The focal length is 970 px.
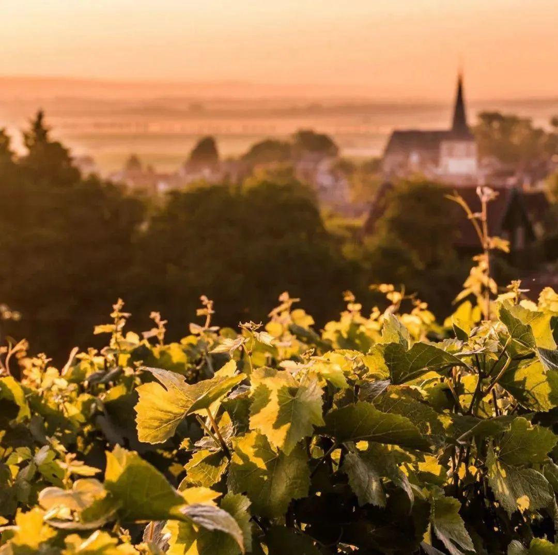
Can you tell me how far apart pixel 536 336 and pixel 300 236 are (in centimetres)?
3269

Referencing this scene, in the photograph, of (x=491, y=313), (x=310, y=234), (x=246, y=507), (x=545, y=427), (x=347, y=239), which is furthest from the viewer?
(x=347, y=239)

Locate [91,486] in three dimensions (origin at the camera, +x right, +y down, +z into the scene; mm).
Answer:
(-249, 277, 1280)

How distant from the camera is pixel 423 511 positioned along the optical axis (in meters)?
1.77

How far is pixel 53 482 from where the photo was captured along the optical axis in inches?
113

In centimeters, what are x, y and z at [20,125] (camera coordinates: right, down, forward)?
(-1223, -717, 4575)

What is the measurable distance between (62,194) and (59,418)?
32347 mm

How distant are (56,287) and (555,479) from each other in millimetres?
31939

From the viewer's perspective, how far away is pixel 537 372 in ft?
6.65

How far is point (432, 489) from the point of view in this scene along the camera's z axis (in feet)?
6.11

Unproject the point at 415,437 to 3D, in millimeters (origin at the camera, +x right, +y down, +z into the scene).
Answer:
(240, 282, 1698)

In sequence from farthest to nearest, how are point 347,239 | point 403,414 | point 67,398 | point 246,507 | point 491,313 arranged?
point 347,239
point 491,313
point 67,398
point 403,414
point 246,507

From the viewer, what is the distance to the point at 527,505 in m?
1.94

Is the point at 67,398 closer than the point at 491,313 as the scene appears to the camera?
Yes

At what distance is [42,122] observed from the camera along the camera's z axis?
150 ft

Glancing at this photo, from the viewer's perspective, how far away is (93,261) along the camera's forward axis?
3378 cm

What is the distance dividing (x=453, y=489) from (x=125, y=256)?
33.0m

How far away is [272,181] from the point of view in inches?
1533

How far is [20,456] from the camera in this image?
115 inches

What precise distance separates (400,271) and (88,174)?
12353mm

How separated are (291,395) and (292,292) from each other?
97.2 ft

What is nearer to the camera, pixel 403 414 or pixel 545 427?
pixel 403 414

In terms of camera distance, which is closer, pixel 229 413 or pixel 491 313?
pixel 229 413
